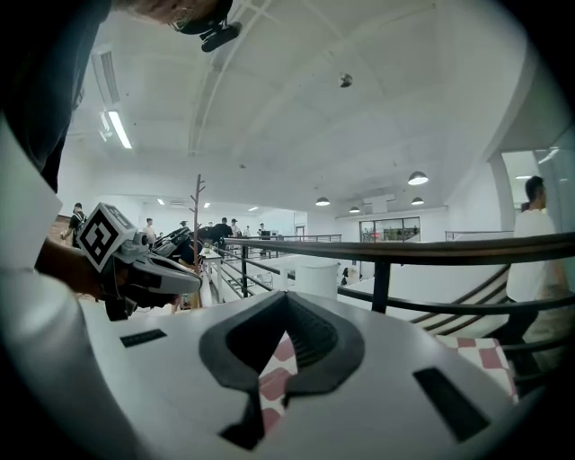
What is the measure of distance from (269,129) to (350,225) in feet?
18.564

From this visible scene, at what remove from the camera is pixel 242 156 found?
3.882 metres

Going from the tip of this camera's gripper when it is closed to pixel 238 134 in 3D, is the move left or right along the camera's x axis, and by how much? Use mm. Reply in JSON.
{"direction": "left", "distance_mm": 1282}

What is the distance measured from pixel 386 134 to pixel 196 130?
459.3cm

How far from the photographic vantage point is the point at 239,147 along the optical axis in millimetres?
3459

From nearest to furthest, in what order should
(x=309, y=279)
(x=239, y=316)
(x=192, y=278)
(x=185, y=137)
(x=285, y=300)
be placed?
(x=239, y=316) < (x=285, y=300) < (x=192, y=278) < (x=309, y=279) < (x=185, y=137)

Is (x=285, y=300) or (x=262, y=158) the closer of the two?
(x=285, y=300)

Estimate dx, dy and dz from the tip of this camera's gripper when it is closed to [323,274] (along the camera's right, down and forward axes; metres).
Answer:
(0.110, 0.087, 0.273)

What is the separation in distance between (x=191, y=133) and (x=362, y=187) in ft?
20.080

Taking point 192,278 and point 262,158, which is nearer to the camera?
point 192,278

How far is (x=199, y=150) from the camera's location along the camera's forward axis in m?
3.195

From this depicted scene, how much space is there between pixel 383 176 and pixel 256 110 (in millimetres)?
4641

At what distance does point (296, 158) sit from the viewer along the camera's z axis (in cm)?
409.1

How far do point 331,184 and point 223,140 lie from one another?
13.948 feet

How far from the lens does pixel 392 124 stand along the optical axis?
2219 mm

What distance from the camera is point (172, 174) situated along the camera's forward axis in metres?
3.342

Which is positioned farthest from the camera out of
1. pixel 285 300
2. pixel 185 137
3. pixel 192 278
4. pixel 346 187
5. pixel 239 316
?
pixel 346 187

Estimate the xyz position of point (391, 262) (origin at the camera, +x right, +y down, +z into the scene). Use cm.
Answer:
(39.0, 13.7, 43.7)

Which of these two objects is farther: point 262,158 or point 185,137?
point 262,158

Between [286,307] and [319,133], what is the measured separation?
3.895m

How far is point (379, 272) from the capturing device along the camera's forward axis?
0.471m

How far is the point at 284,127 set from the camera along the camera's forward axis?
9.353 ft

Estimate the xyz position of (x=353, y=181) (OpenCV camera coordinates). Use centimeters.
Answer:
(256.3, -182.2, 493.9)

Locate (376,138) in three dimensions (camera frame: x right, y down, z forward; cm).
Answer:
(227.9, -228.6, 278.4)

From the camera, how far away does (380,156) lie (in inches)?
132.05

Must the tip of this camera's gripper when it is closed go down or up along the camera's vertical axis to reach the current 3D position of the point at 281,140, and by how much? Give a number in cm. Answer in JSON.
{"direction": "up", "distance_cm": 239.2}

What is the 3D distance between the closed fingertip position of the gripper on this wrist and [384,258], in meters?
0.514
